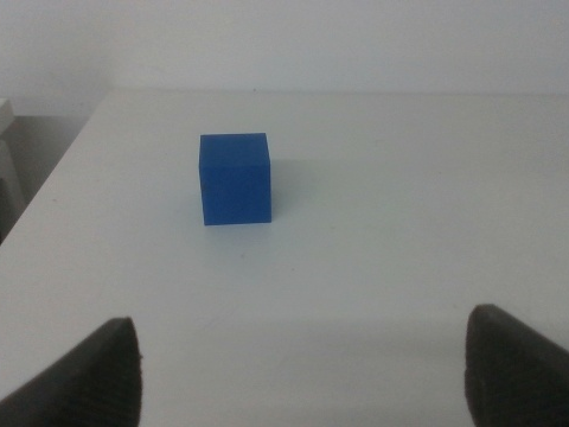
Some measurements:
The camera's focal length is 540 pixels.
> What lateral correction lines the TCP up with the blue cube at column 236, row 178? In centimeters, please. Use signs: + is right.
-4.2
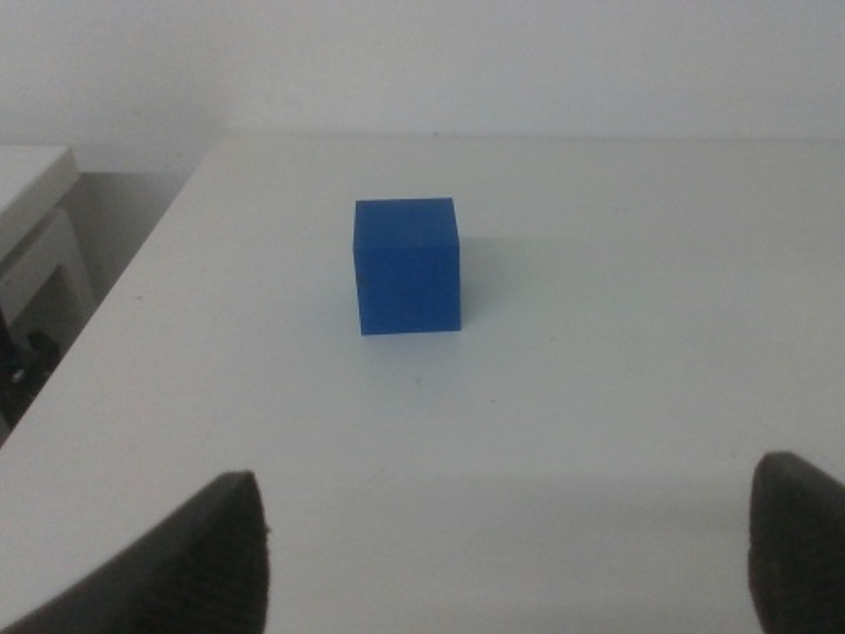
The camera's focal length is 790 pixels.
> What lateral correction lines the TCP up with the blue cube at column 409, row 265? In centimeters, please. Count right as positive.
-4.2
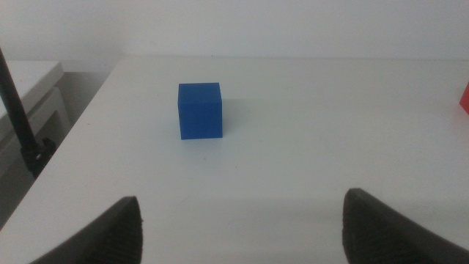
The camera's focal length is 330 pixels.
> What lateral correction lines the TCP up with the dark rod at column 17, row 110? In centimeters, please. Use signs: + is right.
-28.2
